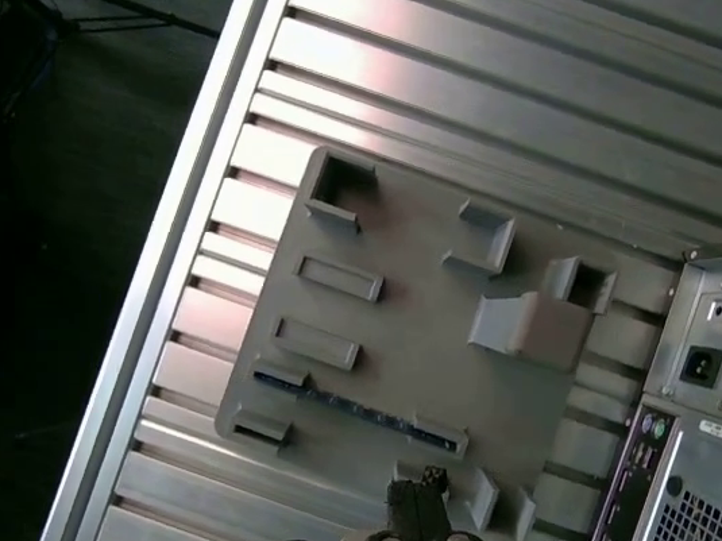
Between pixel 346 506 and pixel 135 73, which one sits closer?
pixel 346 506

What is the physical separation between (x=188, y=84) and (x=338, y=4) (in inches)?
38.93

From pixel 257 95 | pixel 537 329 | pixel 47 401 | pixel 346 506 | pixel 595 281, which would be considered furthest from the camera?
pixel 47 401

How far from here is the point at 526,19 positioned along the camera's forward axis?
37.5 centimetres

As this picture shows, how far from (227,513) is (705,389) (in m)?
0.315

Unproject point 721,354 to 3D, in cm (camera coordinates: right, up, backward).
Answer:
(21.1, -4.9, -30.1)

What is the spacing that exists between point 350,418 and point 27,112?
1283 mm

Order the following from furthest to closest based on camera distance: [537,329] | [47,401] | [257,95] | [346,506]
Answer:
[47,401]
[257,95]
[346,506]
[537,329]

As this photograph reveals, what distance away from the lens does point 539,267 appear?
0.358 m

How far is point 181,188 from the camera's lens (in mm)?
375

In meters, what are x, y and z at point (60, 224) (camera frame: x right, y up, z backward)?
(-0.691, 0.105, -1.251)

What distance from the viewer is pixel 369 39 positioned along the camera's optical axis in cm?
38.2

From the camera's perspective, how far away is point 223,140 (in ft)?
1.237

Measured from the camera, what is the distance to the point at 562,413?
0.352 meters

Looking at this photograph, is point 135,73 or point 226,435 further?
point 135,73

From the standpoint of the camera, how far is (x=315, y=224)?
1.195 feet

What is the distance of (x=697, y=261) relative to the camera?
339 mm

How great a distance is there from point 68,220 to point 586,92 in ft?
3.970

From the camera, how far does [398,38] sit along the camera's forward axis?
1.239 feet

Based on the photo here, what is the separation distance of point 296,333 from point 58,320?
1.096 meters

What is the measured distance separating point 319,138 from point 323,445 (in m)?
0.210

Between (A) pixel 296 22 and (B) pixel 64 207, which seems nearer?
(A) pixel 296 22

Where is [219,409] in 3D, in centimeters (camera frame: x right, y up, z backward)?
(-9.5, -9.4, -35.8)
